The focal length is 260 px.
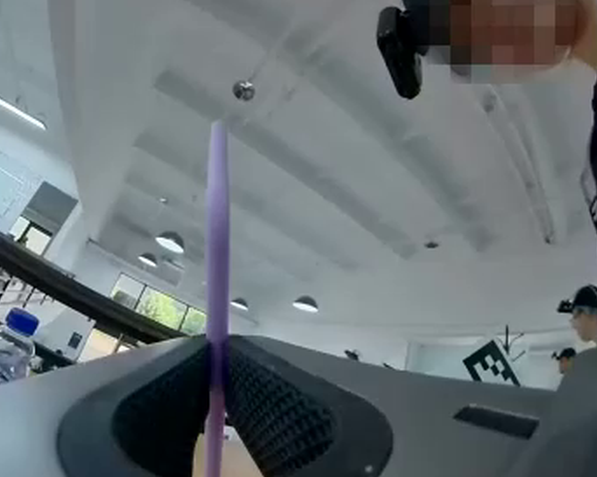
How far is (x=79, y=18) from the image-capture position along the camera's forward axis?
848 millimetres

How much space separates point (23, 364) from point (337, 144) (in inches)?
135.32

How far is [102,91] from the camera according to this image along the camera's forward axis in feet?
5.55

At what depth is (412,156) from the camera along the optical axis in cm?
319.5

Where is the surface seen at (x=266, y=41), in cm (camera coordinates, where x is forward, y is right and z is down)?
(220.2, -20.4, -193.4)

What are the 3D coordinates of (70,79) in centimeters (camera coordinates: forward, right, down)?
(120.1, -155.3, -115.3)

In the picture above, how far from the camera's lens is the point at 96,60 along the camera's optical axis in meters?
1.31

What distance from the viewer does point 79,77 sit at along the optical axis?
49.31 inches

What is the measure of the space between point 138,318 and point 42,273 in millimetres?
331

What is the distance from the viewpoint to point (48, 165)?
333.5cm

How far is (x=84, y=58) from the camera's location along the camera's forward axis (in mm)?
1163

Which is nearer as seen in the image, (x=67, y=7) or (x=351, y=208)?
(x=67, y=7)

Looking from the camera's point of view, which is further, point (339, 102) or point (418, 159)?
point (418, 159)

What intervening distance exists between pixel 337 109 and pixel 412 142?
96.5 centimetres

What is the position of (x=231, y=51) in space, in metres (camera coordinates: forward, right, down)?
(2.321, -0.595, -1.971)

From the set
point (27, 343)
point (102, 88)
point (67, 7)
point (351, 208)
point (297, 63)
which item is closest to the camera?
point (27, 343)

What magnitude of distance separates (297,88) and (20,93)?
4.55 meters

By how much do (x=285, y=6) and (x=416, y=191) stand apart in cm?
279.9

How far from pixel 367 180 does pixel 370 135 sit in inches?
31.60

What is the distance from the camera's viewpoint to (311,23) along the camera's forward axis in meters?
2.01

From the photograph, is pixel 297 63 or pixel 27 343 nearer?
pixel 27 343

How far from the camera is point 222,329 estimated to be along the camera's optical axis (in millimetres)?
100

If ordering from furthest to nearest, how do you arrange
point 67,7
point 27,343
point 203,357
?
point 67,7
point 27,343
point 203,357
